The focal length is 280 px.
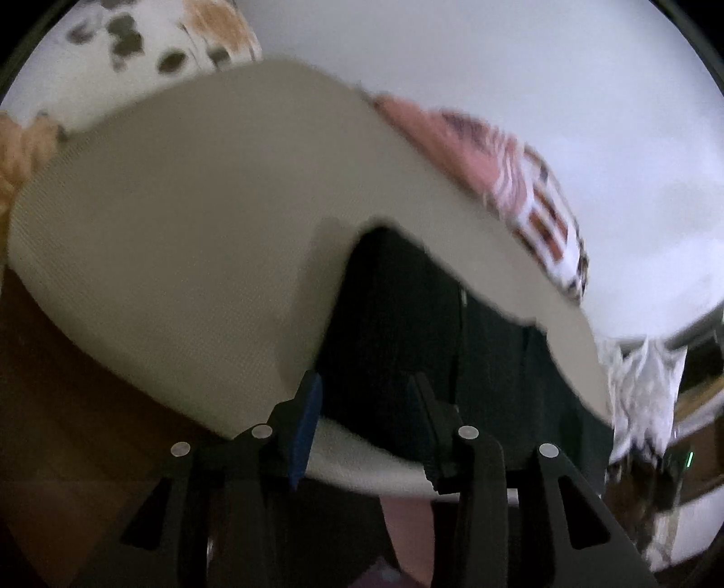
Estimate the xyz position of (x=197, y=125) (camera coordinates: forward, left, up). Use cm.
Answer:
(20.4, 16.8, 18.6)

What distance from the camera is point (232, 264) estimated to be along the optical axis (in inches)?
6.89

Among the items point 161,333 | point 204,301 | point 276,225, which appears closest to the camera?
point 161,333

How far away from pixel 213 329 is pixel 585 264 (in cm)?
95.4

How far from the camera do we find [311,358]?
17.9 cm

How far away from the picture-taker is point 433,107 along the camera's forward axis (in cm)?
52.5

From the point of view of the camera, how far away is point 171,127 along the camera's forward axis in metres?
0.185

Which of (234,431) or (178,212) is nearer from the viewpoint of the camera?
(234,431)

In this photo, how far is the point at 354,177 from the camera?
29.8 centimetres

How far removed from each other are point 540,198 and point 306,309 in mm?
553

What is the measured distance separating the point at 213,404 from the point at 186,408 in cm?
1.6

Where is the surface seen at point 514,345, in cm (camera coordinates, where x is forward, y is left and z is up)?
(29.4, -18.0, -4.7)

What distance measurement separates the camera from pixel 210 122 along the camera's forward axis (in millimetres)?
215

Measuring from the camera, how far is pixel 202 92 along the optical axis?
225mm

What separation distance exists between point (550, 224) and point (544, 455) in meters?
0.597

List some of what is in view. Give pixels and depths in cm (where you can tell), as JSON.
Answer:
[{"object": "flowered fabric", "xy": [149, 41]}, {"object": "beige textured cushion", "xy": [188, 253], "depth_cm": 15.9}, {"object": "white wall", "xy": [564, 91]}]

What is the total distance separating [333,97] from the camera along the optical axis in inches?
15.19

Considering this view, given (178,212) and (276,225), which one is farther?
(276,225)
